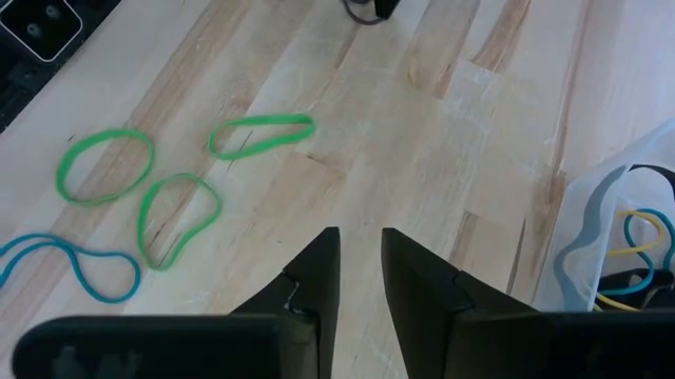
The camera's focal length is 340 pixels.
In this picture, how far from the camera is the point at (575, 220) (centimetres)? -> About 25 cm
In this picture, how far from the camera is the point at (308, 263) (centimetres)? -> About 8 cm
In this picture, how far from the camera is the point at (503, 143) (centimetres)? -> About 27 cm
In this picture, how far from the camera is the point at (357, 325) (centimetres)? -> About 22 cm
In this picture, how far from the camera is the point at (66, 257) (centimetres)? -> About 21 cm
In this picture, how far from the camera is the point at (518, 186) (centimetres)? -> About 26 cm
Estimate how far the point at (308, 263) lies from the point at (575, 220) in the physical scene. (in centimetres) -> About 25 cm
